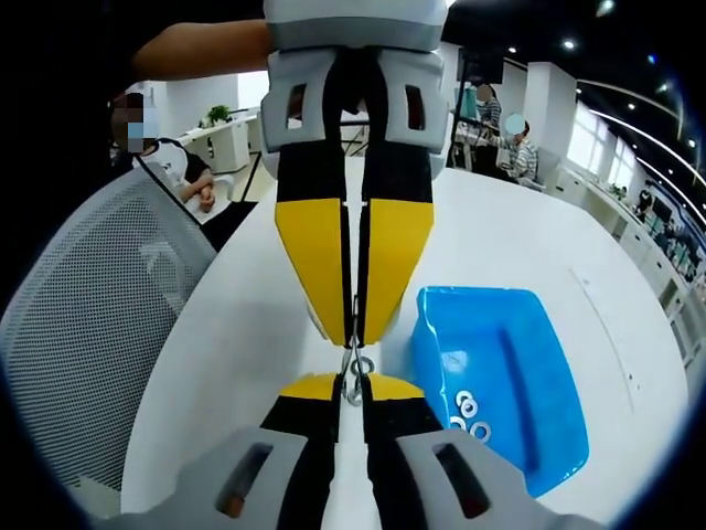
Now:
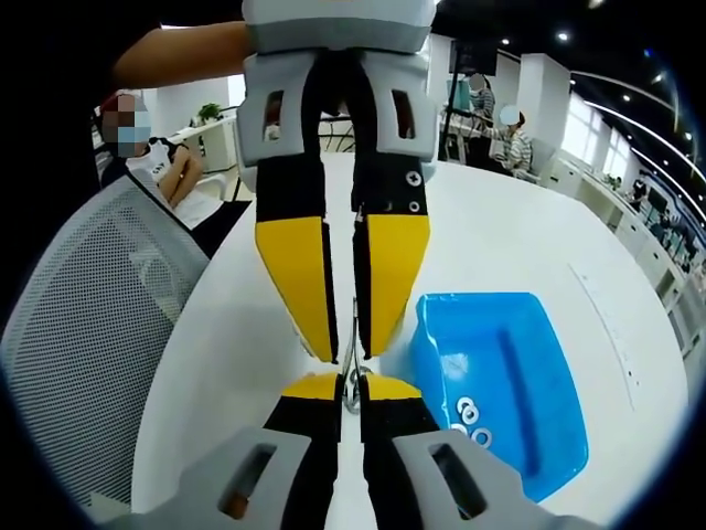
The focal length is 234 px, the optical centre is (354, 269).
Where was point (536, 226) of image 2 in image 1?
[539, 232]
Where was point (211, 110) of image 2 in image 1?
[220, 112]
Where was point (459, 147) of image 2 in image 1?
[465, 155]
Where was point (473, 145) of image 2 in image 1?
[480, 153]
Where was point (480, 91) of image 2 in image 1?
[486, 101]
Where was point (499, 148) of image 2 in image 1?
[505, 157]
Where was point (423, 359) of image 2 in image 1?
[423, 351]
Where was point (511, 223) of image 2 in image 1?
[513, 228]
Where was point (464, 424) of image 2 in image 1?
[463, 417]
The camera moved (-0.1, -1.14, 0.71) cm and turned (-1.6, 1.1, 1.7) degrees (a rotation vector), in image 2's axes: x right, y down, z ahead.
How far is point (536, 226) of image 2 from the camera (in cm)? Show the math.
Match in image 1: (539, 232)
Lens distortion: too large to triangulate
Depth by eye ≈ 37.2 cm
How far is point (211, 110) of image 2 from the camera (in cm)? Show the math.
Match in image 1: (220, 112)
Lens distortion: too large to triangulate
Depth by eye ≈ 237.8 cm
